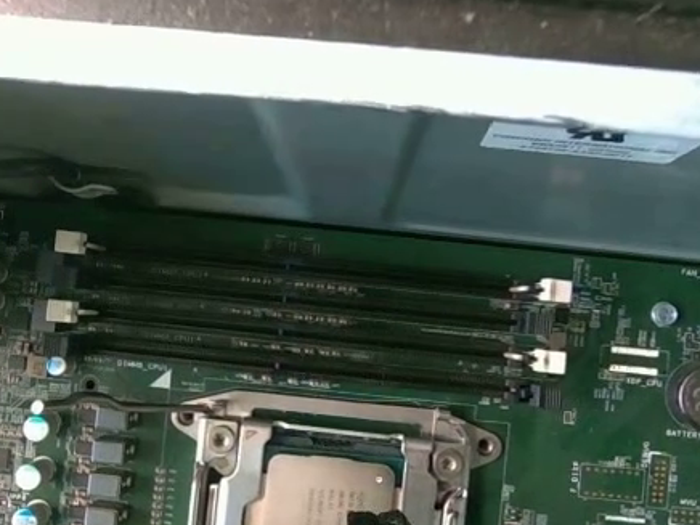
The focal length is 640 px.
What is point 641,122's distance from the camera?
0.179 feet

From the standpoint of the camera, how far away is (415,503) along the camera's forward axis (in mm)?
187

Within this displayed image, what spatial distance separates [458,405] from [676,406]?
6.6cm

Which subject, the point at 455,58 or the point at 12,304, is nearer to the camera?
the point at 455,58

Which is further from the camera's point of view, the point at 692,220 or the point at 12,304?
the point at 12,304

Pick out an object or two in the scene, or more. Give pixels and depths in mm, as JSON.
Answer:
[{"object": "chip", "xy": [312, 493], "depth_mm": 186}]

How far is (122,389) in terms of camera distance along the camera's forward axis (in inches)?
7.75

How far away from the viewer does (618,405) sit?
0.647 ft

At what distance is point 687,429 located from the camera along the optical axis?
0.20 metres

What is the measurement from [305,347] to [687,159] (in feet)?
0.41

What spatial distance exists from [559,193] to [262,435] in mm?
111

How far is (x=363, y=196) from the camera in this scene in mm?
158

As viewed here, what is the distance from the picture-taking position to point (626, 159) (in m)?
0.10

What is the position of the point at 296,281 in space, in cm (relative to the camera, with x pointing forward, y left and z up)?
(19.8, 1.7, -0.6)

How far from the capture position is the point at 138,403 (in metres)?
0.19

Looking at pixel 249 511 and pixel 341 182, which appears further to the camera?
pixel 249 511

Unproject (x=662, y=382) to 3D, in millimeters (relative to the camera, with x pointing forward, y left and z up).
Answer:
(198, -98, -38)
